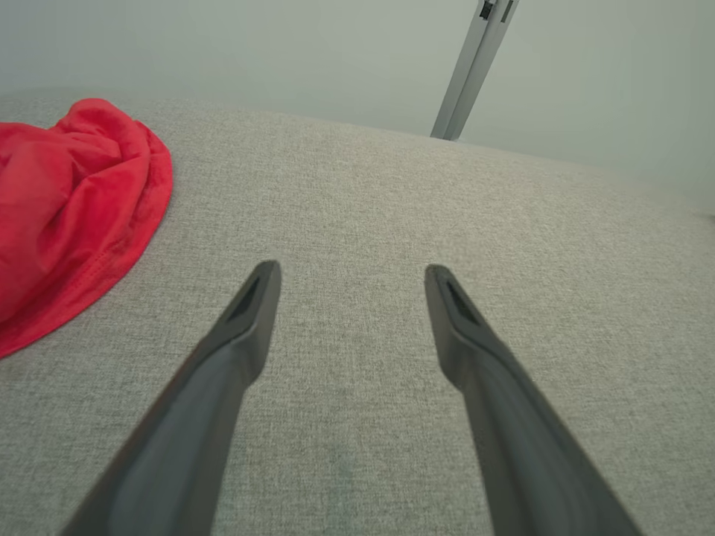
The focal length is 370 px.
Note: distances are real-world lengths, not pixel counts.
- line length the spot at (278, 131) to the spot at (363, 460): 0.283m
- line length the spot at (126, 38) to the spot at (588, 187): 0.637m
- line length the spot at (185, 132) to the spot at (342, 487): 0.281m
